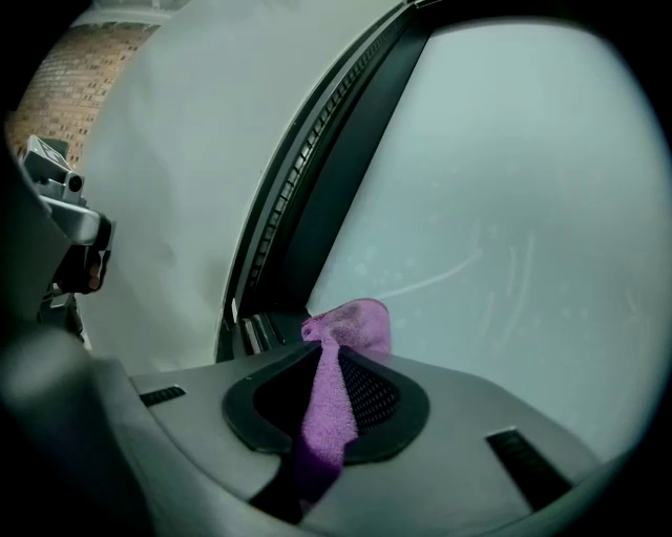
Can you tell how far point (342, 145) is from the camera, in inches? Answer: 5.8in
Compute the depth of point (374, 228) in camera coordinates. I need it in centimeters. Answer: 16.0cm
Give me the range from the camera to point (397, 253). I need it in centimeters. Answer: 13.8cm
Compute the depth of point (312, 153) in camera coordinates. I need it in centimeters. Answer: 13.3cm
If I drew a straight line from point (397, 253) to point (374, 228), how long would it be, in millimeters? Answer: 39mm
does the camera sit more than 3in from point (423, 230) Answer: yes
